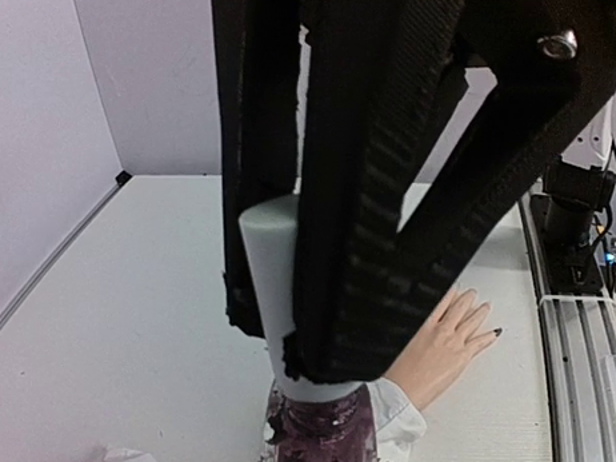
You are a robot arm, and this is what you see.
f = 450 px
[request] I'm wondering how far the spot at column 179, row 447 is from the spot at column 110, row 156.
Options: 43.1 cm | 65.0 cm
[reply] 65.0 cm
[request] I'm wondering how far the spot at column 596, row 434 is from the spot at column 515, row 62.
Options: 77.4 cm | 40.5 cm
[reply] 40.5 cm
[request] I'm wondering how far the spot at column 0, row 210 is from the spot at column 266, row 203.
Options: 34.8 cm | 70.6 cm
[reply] 70.6 cm
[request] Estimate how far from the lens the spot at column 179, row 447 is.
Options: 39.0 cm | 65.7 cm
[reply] 39.0 cm
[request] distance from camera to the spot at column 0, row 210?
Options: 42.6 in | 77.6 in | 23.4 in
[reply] 23.4 in
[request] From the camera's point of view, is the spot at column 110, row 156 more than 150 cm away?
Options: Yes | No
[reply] No
